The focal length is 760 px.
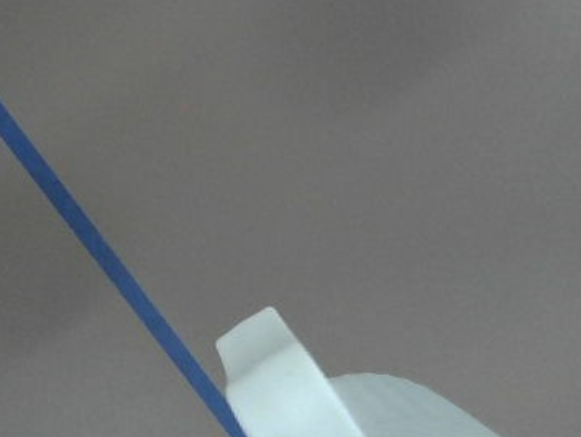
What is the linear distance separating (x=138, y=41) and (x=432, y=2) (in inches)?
5.29

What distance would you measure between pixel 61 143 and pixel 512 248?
22.7cm

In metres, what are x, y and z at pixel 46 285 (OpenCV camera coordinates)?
(-0.119, 0.033, 0.364)

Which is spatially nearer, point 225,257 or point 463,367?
point 225,257

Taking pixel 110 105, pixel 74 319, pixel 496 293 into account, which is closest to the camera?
pixel 110 105

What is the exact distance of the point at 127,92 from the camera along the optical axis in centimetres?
34.7

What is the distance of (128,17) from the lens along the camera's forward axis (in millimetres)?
339

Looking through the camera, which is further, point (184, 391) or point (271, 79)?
point (184, 391)

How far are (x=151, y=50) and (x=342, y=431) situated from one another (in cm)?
22.8

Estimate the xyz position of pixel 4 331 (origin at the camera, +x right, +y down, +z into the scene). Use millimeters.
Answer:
(-142, 56, 367)

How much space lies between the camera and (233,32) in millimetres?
348

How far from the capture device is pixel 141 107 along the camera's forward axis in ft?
1.147

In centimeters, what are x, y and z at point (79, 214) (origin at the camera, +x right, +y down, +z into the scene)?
(-10.1, -0.2, 35.8)

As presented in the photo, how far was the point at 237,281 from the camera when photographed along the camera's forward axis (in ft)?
1.241

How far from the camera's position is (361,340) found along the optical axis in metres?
0.396

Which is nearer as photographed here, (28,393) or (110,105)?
(110,105)

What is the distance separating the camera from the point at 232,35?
348mm

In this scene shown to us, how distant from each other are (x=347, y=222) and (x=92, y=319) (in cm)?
13.5

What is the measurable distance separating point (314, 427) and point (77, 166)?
0.735ft

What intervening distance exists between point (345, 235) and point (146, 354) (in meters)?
0.116

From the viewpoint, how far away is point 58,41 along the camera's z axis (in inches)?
13.26

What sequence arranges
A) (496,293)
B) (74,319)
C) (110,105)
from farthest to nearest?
(496,293)
(74,319)
(110,105)

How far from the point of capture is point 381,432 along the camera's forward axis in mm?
238
